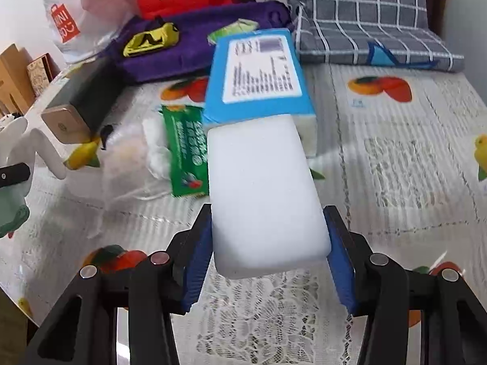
1. If the green packet at (186, 137) were perfectly sharp in this shot, would any blur on the white sponge block at (270, 227) come from it being in front of the focus or behind the focus?
in front of the focus
2. If the white sponge block at (270, 227)'s image x-coordinate (increasing rightward) were mistakenly reported using the green packet at (186, 137)'s, would the value be too small or too large?
too small
3. If a sensor reports each object's distance from the lens in meters, which reading would be higher, the white sponge block at (270, 227) or the green packet at (186, 137)?
the green packet
4. Pushing the green packet at (186, 137) over toward the white sponge block at (270, 227): right or left, camera view?
right
